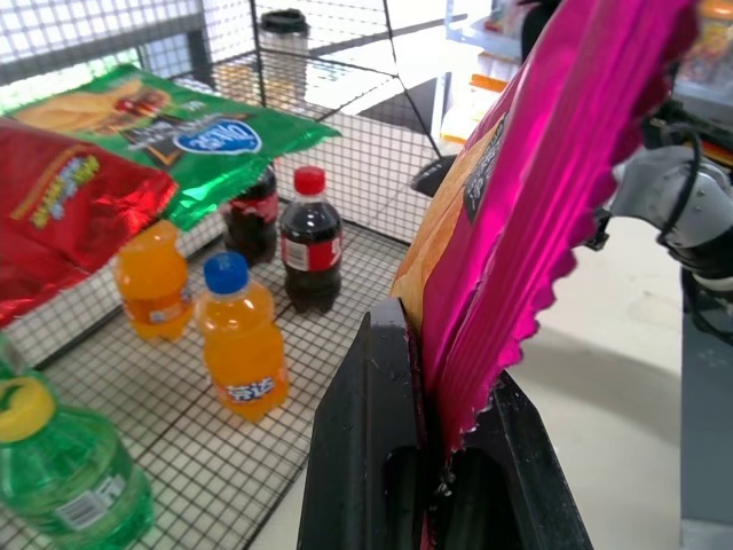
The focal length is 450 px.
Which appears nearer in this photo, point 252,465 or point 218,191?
point 218,191

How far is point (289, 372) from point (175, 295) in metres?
0.125

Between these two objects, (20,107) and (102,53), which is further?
(102,53)

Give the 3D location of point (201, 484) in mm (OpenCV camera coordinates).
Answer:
(-125, 158, 338)

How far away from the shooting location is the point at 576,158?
4.7 centimetres

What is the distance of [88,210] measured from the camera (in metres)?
0.205

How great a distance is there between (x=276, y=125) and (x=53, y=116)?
146 millimetres

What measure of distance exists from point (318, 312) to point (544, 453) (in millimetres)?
420

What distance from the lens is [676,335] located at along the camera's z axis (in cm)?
47.7

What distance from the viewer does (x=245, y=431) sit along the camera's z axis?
0.372m

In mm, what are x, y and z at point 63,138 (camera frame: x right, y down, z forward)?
(-153, -70, 225)

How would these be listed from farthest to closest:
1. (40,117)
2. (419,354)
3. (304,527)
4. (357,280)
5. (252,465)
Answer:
(357,280), (252,465), (40,117), (419,354), (304,527)

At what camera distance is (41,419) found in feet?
0.733

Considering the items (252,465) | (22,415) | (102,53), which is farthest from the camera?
(102,53)

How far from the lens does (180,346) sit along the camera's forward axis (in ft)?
1.410

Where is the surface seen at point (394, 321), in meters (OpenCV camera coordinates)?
(0.005, 0.008, 0.081)

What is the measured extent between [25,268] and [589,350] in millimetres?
460

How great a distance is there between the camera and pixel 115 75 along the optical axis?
350 millimetres

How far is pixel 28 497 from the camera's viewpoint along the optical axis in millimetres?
230

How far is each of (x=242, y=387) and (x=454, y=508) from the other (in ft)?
0.988

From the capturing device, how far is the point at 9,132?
8.99 inches

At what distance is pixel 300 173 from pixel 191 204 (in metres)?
0.172

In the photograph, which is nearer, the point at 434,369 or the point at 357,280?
the point at 434,369
